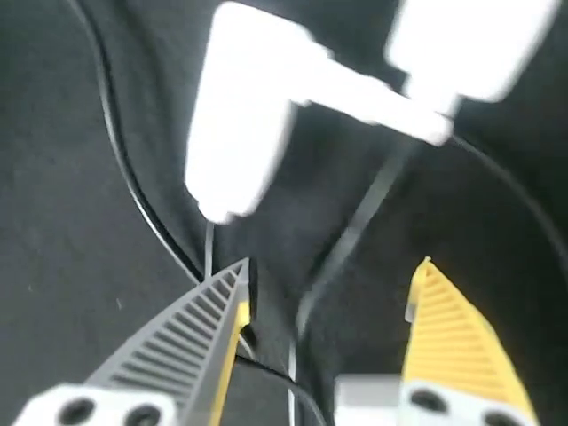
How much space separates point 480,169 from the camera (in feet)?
0.371

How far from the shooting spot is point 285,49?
0.091m

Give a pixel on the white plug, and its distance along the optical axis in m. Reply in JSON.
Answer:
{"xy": [237, 133], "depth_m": 0.098}

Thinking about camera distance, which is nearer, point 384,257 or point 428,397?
point 428,397

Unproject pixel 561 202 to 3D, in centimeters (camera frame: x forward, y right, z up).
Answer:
(11.3, 8.1, 0.2)

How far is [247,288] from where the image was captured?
111 millimetres

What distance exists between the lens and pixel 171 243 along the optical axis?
0.415ft

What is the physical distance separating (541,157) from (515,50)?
35 mm

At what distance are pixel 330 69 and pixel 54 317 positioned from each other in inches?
4.72

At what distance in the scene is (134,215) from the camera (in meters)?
0.125

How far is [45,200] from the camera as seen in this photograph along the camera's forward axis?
12.7 cm

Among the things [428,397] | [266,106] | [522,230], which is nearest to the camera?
[428,397]

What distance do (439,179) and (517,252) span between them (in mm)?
32

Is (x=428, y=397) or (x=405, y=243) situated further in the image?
(x=405, y=243)

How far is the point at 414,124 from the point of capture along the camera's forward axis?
0.098 metres

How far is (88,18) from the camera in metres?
0.112

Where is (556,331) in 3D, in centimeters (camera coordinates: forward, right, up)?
(12.3, 8.6, -3.8)

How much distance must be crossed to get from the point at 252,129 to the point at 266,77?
0.040 ft
